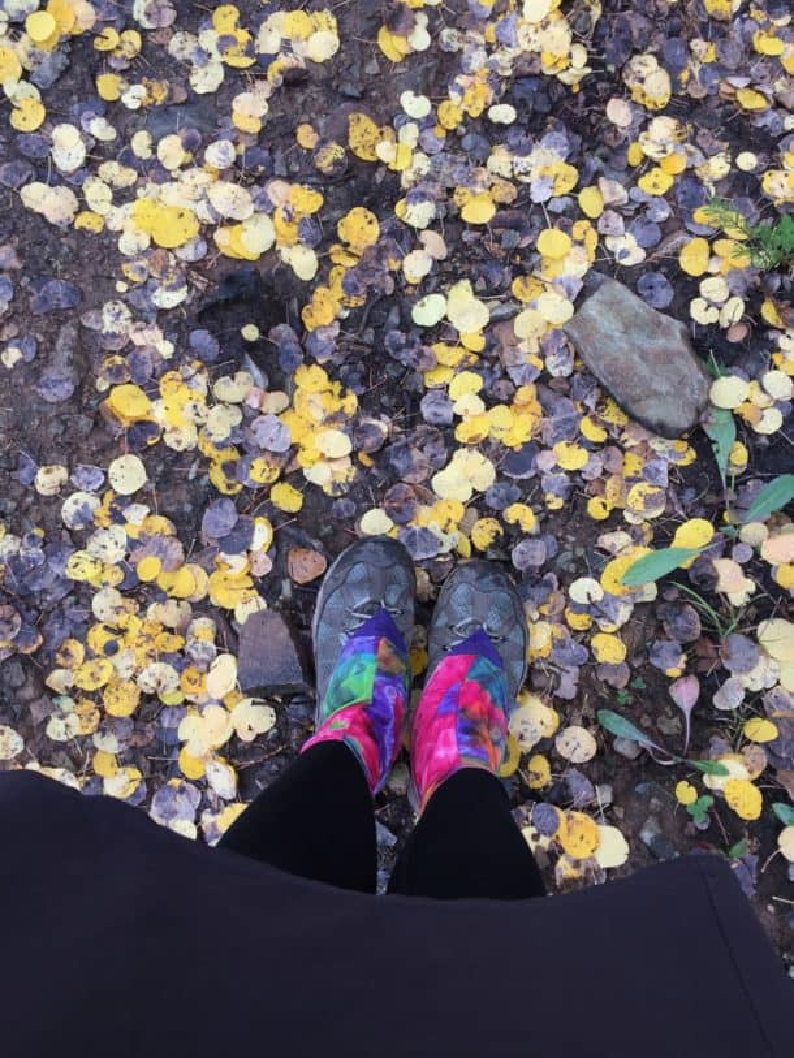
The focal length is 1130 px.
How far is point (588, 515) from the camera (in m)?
1.14
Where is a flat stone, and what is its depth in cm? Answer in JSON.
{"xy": [641, 359], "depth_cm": 114.1}
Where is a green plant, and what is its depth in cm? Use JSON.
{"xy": [652, 746], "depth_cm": 110.5}
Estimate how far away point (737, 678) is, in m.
1.11
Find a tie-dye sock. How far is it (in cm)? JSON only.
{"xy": [367, 698], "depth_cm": 108.5}
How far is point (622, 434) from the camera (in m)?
1.14
